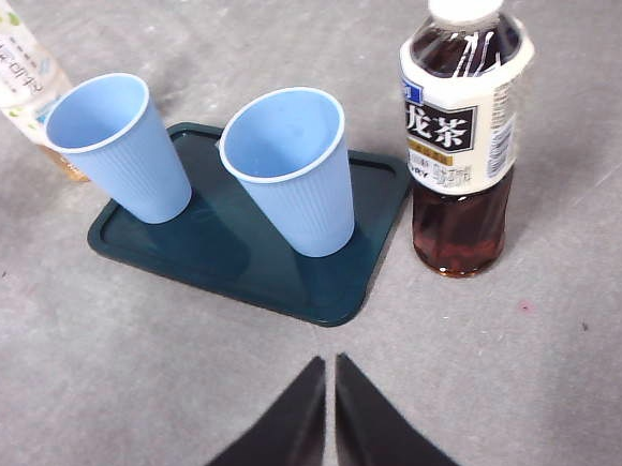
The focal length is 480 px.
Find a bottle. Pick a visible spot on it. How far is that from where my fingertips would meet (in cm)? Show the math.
Where the fingertips would meet: pixel (332, 371), depth ≈ 12.3 cm
Bottle: pixel (465, 59), depth ≈ 21.7 cm
Forward = object depth - fingertip depth = 21.7 - 12.3 = 9.4 cm
Right of the fingertips ≈ 6.1 cm
Down from the fingertips ≈ -11.8 cm
Straight-line distance = sqrt(forward^2 + right^2 + down^2) = sqrt(9.4^2 + 6.1^2 + (-11.8)^2) = 16.3 cm
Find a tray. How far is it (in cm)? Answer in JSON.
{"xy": [220, 246], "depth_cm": 40.9}
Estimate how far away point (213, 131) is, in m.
0.485
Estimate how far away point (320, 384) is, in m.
0.104
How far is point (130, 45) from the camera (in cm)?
60.8
